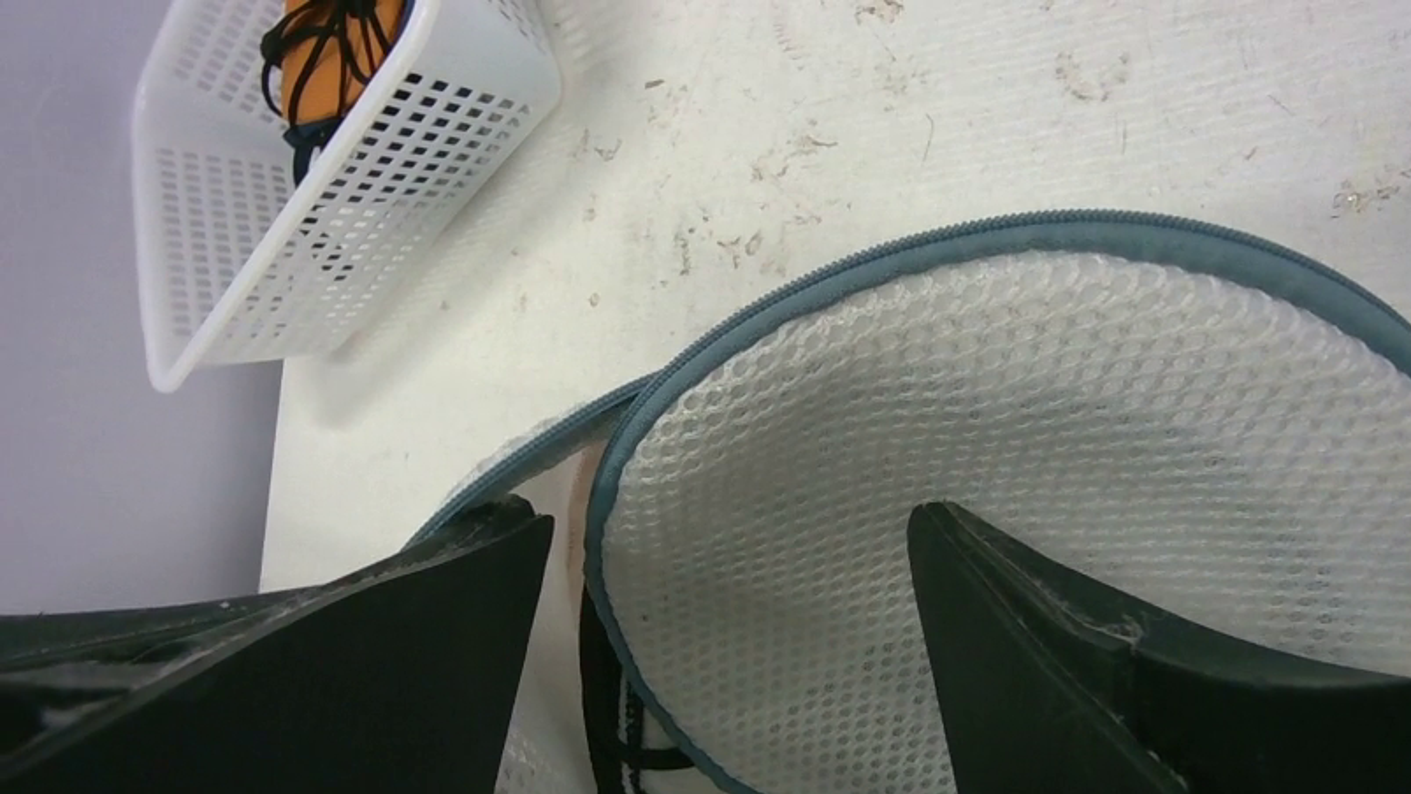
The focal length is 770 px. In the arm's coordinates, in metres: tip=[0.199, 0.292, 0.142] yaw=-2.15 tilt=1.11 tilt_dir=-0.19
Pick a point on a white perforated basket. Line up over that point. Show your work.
White perforated basket: at (271, 255)
Spot straight below the gripper: (724, 513)
Error right in the image ≈ -0.324 m
Error up in the image ≈ 0.128 m
Image right, in the arm's axes = (cos(yaw), sin(yaw)) = (cos(-2.15), sin(-2.15)) = (-0.547, -0.837)
Image up, in the arm's axes = (-sin(yaw), cos(yaw)) = (0.837, -0.547)
Move = error right * image right + error up * image up = -0.324 * (-0.547, -0.837) + 0.128 * (0.837, -0.547) = (0.284, 0.201) m
New position = tip + move = (0.199, 0.292) + (0.284, 0.201) = (0.483, 0.493) m
Length of the move = sqrt(0.284^2 + 0.201^2) = 0.348 m
Already lined up (within 0.02 m)? 0.348 >= 0.02, so no
